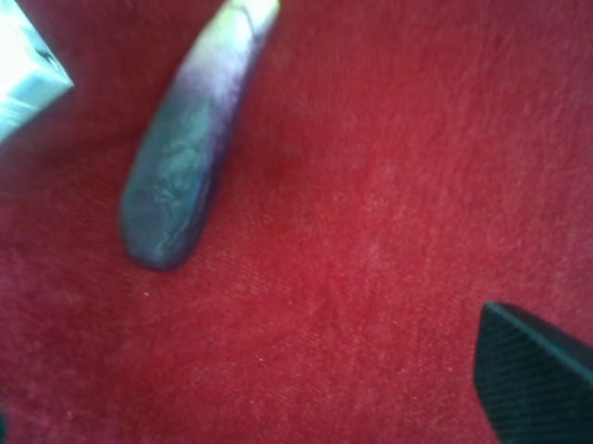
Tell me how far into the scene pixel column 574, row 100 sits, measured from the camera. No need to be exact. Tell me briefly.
Close to 0.29 metres.
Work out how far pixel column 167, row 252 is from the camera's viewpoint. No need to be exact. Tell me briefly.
Looks like 0.27 metres.
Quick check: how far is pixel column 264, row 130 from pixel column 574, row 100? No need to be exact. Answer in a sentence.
That's roughly 0.16 metres.
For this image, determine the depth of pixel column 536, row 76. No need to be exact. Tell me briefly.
0.29 metres from the camera.
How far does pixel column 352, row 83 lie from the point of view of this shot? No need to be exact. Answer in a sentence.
I'd say 0.30 metres.
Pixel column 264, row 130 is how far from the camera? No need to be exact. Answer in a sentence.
I'd say 0.31 metres.
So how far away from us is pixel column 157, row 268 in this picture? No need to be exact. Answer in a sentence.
The camera is 0.28 metres from pixel column 157, row 268.
